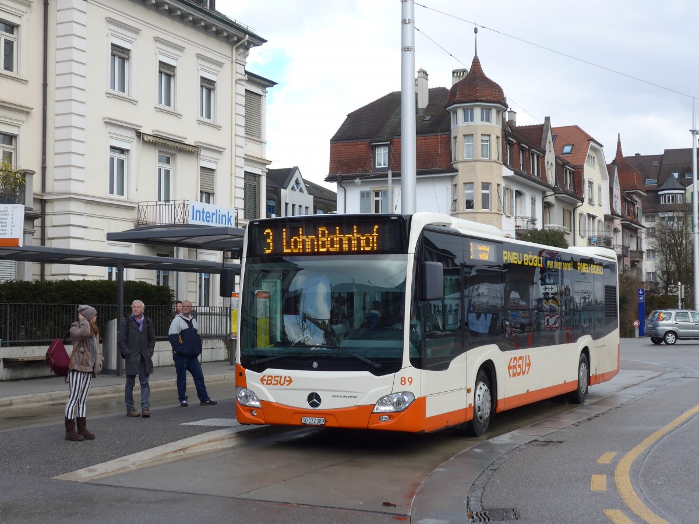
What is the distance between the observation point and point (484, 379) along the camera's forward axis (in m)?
12.0

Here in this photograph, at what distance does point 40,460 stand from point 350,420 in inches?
127

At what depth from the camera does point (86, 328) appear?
1034 cm

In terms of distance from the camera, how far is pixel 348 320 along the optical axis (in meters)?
10.1

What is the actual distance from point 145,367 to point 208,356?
1321 cm

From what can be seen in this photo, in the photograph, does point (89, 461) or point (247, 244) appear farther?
point (247, 244)

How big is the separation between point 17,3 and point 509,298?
1971 cm

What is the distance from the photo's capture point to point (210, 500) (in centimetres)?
762

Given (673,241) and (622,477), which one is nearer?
(622,477)

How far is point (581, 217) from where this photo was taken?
7350 centimetres

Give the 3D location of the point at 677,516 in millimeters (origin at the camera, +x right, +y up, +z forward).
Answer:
(2531, -1969, 7012)

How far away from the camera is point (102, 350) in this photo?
21.8 m

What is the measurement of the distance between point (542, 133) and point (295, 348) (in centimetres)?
5872

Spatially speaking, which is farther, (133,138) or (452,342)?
(133,138)

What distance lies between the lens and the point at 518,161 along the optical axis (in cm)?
5866

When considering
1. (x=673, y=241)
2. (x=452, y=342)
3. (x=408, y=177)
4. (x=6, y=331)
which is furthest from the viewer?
(x=673, y=241)

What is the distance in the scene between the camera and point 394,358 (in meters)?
9.87

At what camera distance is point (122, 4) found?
1146 inches

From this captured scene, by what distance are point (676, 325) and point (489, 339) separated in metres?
34.3

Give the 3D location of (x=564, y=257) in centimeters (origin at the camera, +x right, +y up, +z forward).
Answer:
(365, 8, 1541)

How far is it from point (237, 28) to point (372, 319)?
2643 cm

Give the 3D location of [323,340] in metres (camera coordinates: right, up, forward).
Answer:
(-0.29, -0.87, 10.10)

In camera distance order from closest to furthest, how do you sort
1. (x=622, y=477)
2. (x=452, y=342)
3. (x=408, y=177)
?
(x=622, y=477)
(x=452, y=342)
(x=408, y=177)
